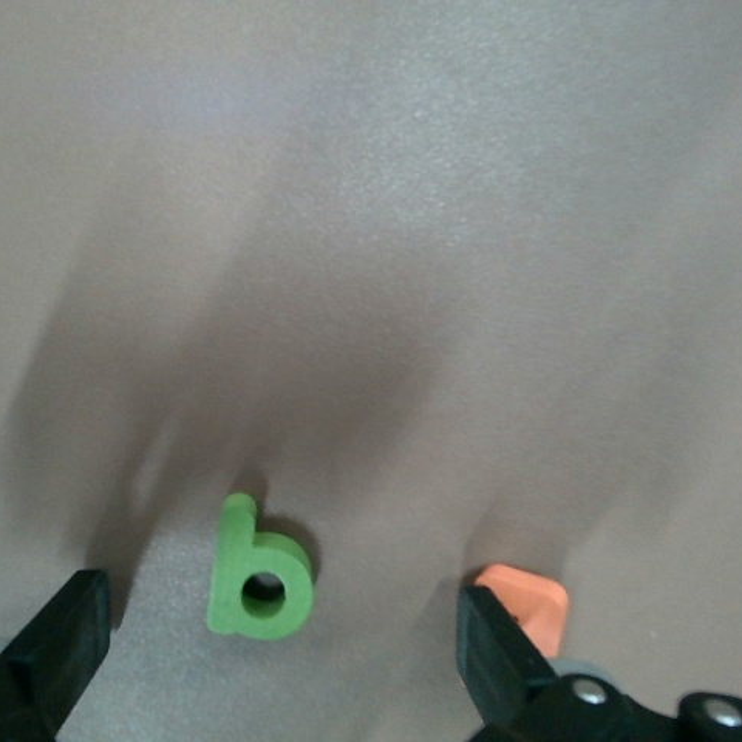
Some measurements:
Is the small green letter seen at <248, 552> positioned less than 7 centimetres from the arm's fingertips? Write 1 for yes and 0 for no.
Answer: 1
